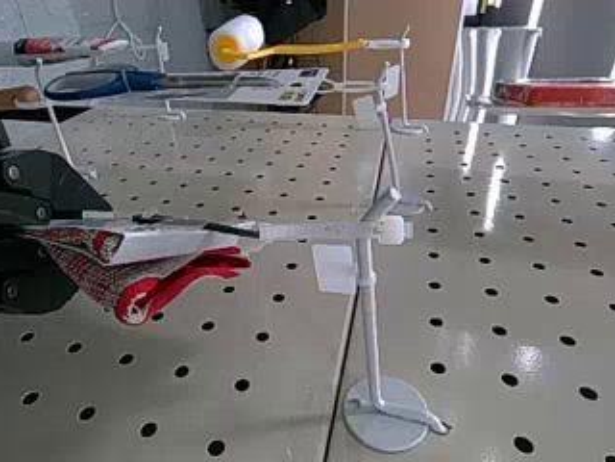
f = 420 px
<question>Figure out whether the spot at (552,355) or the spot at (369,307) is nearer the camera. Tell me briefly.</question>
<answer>That would be the spot at (369,307).</answer>
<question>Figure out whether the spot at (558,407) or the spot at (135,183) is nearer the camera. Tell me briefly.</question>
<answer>That would be the spot at (558,407).</answer>
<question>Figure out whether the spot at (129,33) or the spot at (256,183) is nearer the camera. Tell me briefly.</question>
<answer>That would be the spot at (256,183).</answer>
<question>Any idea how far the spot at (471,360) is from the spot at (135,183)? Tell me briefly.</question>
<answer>It comes to 28.9 centimeters.</answer>
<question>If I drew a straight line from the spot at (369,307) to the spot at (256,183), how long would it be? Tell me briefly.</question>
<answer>About 22.9 centimeters apart.</answer>
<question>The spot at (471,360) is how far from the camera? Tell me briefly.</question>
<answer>Roughly 19.2 centimeters from the viewpoint.</answer>
